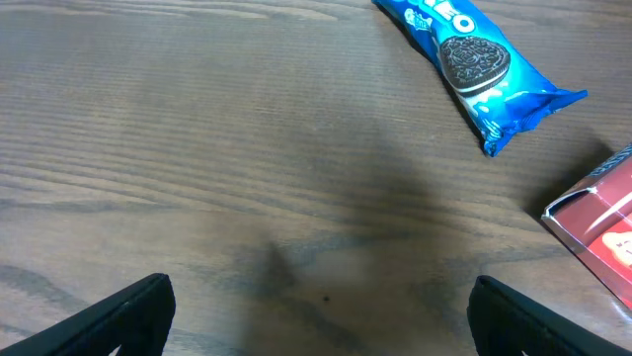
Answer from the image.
[request] To get my fingers lined up with the blue Oreo packet at pixel x=508, y=97, which way and how far do I move sideways?
[reply] 4.3 in right, approximately.
[request] Tell me the along-axis distance from the gripper's tips to the red packet at pixel x=587, y=217.
[reply] Roughly 2.1 in ahead of the tips.
[request] In the robot's wrist image, does the tool tip move up or down to aim at the blue Oreo packet at pixel x=508, y=97?
[reply] Head up to aim at the blue Oreo packet at pixel x=508, y=97.
[request] How far ahead of your fingertips is the blue Oreo packet at pixel x=508, y=97, counting only the way the gripper faces?
[reply] 4.4 in from the fingertips.
